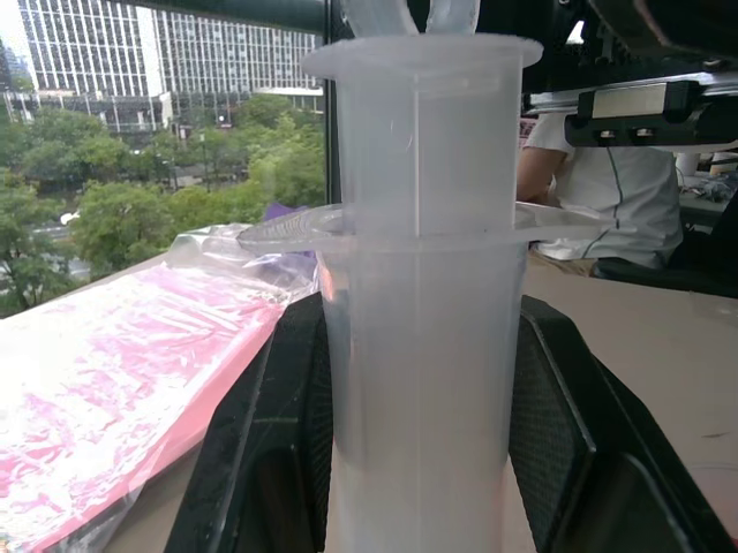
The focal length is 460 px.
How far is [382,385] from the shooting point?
0.245ft

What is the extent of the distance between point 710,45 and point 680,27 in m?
0.010

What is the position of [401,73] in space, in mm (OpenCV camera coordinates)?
(4, -28, 65)

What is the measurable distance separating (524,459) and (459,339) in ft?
0.087

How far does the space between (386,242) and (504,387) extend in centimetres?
3.4

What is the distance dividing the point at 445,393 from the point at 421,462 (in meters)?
0.015

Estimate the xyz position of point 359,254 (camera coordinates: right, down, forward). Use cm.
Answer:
(-0.2, -0.3, 7.1)

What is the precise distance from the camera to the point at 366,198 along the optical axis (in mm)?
70

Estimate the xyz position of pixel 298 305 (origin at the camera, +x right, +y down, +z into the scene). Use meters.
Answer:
(-0.015, 0.007, 0.087)

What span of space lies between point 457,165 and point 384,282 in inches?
0.81

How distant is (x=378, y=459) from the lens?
0.082 m

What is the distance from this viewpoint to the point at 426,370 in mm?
72

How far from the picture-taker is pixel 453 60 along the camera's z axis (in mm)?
64

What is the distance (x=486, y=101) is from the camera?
67 millimetres

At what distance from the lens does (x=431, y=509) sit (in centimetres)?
8.1

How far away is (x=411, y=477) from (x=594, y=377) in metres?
0.036

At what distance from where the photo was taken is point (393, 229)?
0.068 meters

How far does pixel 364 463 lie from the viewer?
84mm
